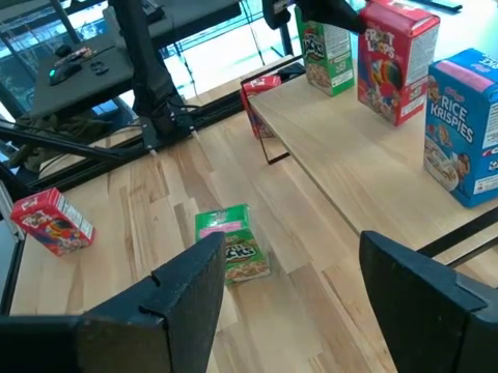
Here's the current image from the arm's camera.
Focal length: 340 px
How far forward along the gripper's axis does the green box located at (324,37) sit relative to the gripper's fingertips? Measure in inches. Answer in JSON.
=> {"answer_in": 15.6}
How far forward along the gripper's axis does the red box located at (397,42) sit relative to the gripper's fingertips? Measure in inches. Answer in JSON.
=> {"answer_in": 10.4}
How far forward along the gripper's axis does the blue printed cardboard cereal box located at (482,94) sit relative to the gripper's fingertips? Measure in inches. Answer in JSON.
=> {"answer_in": 6.0}
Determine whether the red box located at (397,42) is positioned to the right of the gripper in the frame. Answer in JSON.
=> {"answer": true}
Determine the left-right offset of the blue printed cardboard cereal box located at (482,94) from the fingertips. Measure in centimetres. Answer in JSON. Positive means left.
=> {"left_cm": -14.6}
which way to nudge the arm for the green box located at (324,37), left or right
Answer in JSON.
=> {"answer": "right"}
